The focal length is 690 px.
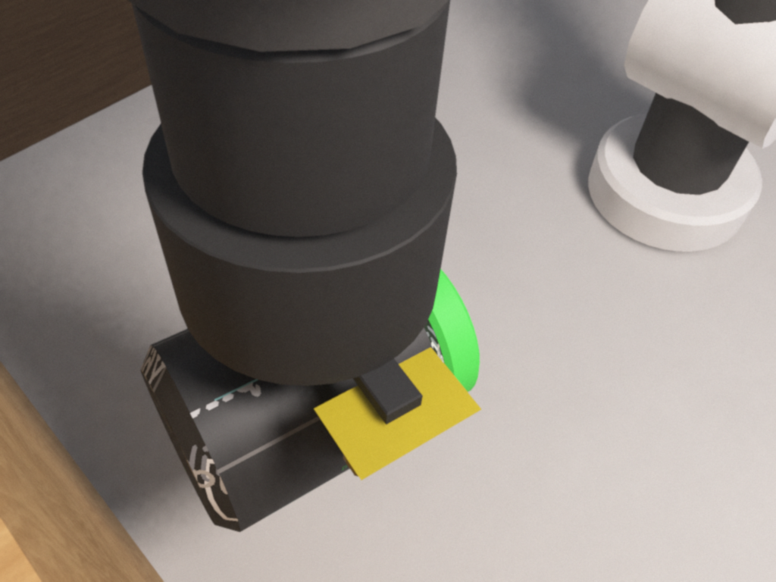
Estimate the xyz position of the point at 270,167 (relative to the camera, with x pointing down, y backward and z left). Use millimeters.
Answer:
(-24, -133, 23)

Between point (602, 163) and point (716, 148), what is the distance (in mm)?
76

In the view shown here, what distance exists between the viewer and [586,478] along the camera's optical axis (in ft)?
1.252

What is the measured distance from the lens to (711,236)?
46.3 cm

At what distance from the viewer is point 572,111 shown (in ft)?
1.852

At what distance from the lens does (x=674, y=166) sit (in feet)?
1.471

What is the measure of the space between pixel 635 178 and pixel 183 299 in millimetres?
376

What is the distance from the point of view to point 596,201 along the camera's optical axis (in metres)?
0.494

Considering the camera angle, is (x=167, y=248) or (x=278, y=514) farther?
(x=278, y=514)

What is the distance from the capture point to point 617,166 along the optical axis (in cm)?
47.7

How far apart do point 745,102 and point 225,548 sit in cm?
36.8

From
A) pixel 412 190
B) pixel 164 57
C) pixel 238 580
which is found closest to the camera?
pixel 164 57

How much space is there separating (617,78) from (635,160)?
0.480 feet

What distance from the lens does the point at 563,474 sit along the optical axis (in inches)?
15.07

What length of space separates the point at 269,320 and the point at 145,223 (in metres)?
0.362

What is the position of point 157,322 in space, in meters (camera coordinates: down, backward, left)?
(0.020, -0.439, 0.147)

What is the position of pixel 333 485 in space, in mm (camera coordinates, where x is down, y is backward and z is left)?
(107, -378, 30)

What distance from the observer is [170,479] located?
37.9 cm

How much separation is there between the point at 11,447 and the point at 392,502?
230 mm

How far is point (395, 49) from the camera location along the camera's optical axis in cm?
12.2

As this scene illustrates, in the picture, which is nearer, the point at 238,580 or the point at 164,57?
the point at 164,57

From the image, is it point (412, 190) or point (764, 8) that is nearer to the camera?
point (412, 190)

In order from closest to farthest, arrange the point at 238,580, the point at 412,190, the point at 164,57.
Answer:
the point at 164,57 → the point at 412,190 → the point at 238,580
